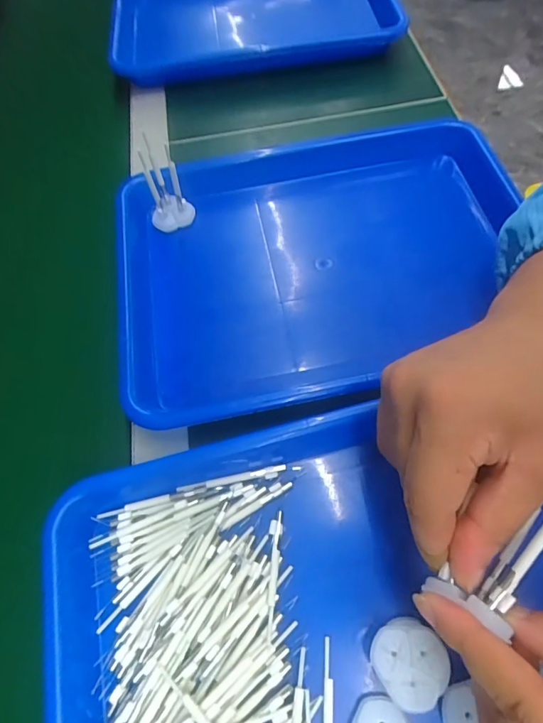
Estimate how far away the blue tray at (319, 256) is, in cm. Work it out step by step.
Endpoints: (117, 269), (521, 200)
Physical size: about 33.9 cm
Apparent size = sqrt((521 - 117)^2 + (269 - 200)^2) = 410 px
Focal length: about 430 px
Depth = focal length * physical size / apparent size = 430 * 33.9 / 410 = 35.6 cm
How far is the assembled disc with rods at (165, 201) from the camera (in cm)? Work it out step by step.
Endpoints: (143, 133), (165, 233)
Physical size: about 8.9 cm
Apparent size = sqrt((165 - 143)^2 + (233 - 133)^2) = 102 px
Depth = focal length * physical size / apparent size = 430 * 8.9 / 102 = 37.5 cm
